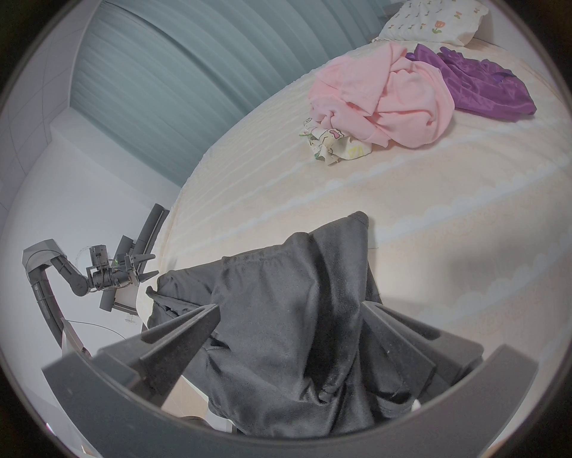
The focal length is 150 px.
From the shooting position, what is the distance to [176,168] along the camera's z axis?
1856 millimetres

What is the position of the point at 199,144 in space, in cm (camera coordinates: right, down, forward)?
(-103.8, -101.9, 156.6)

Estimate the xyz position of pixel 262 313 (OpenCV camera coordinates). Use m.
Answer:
(-0.024, 0.088, 0.149)

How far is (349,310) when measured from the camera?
0.108 m

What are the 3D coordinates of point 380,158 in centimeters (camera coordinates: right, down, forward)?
(11.5, -8.5, 15.8)

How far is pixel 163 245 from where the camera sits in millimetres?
602

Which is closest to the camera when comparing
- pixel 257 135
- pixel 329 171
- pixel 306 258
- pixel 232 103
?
pixel 306 258

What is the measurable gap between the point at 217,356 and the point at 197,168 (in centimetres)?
130.8

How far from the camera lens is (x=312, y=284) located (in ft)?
0.414

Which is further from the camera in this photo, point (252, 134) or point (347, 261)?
point (252, 134)

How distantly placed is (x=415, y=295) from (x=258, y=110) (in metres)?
1.106

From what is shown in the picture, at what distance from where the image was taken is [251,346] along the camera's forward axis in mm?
131

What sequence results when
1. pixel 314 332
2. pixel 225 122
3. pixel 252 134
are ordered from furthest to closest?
pixel 225 122 → pixel 252 134 → pixel 314 332

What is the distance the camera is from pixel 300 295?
0.437ft

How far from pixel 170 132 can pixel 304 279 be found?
2.190m

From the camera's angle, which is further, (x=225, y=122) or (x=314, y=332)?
(x=225, y=122)

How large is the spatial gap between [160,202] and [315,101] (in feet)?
8.607

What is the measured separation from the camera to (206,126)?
4.481ft

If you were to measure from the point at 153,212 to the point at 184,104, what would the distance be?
1501mm

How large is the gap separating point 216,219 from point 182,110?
1.723 m

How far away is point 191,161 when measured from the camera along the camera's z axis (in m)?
1.793

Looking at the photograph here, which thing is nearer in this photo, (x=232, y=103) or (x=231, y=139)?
(x=231, y=139)

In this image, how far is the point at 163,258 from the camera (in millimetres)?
536
